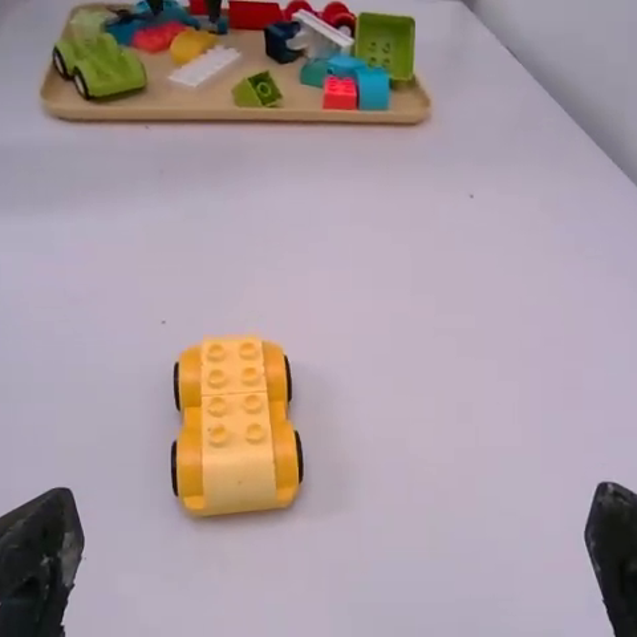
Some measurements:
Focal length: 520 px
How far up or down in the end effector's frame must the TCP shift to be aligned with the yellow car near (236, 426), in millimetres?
Down 73 mm.
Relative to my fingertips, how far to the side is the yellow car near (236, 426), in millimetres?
Left 45 mm.
